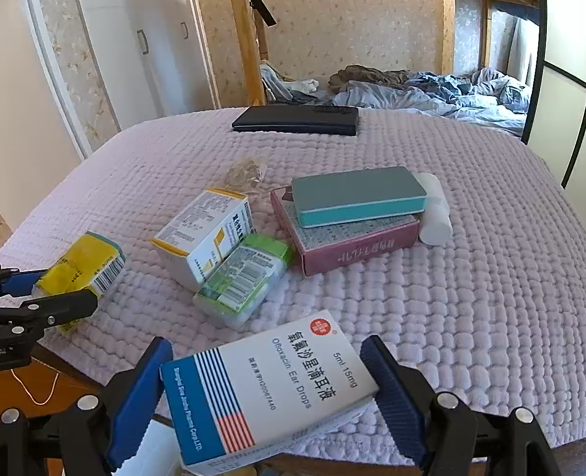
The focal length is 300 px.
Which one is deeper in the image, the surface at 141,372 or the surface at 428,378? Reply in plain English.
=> The surface at 428,378 is deeper.
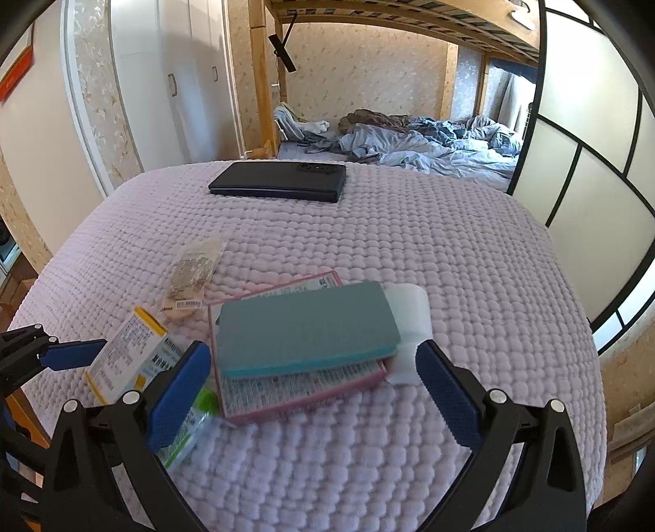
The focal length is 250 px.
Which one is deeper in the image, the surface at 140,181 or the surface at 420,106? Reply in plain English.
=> The surface at 420,106 is deeper.
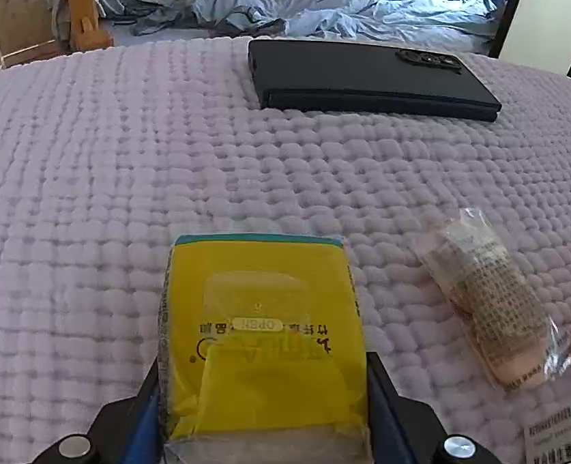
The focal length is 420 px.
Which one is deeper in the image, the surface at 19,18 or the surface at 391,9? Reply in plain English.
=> The surface at 19,18 is deeper.
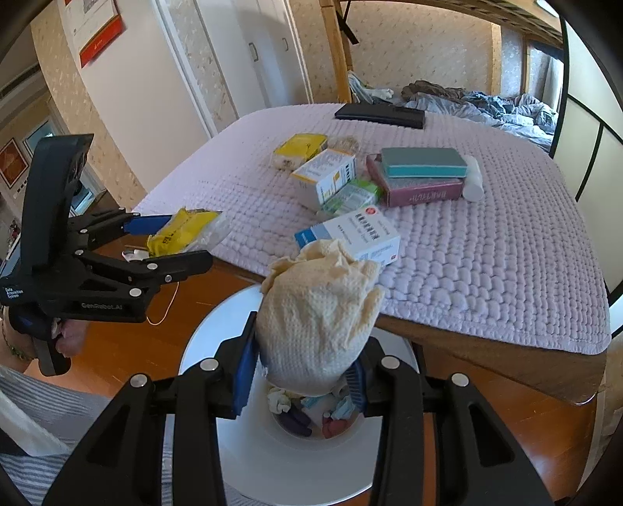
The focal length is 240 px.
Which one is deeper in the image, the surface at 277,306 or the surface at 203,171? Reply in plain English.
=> The surface at 203,171 is deeper.
